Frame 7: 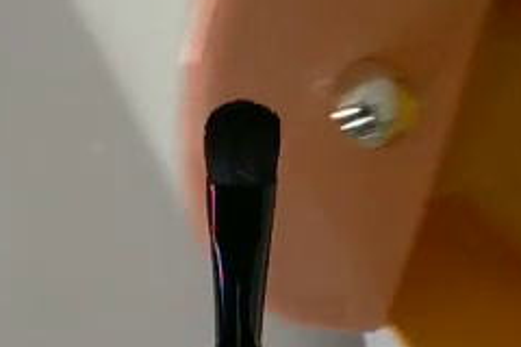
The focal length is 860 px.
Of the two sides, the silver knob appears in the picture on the right.
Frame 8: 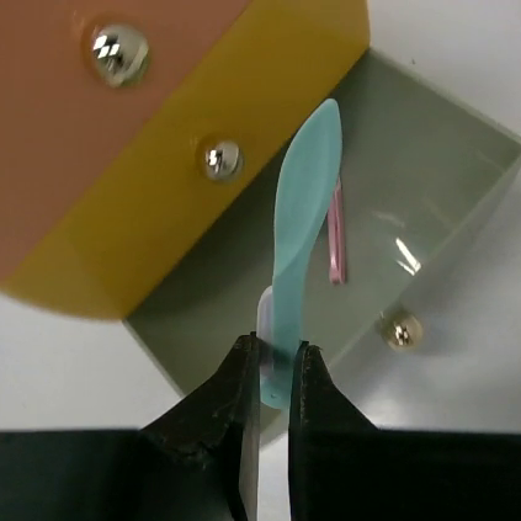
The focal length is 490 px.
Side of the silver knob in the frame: left.
